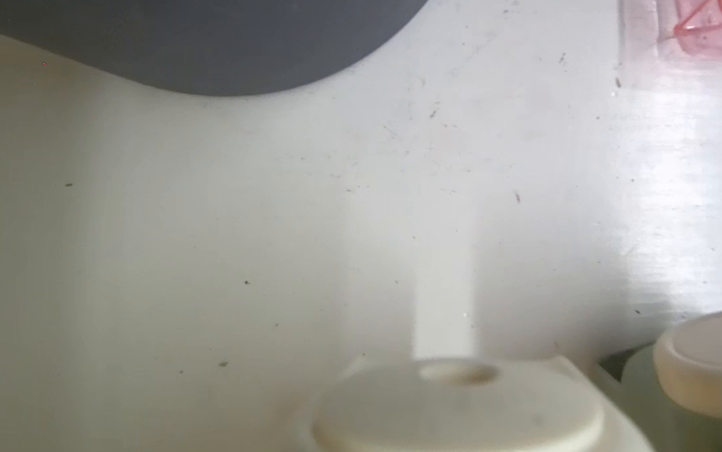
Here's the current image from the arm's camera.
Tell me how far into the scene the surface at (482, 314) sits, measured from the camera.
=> Approximately 16 centimetres.
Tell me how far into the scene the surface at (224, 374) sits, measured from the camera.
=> Approximately 18 centimetres.
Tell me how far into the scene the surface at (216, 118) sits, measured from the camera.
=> Approximately 17 centimetres.
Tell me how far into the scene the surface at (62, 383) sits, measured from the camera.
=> Approximately 18 centimetres.
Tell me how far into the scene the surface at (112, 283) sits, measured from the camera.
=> Approximately 18 centimetres.
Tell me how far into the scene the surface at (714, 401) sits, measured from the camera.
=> Approximately 8 centimetres.
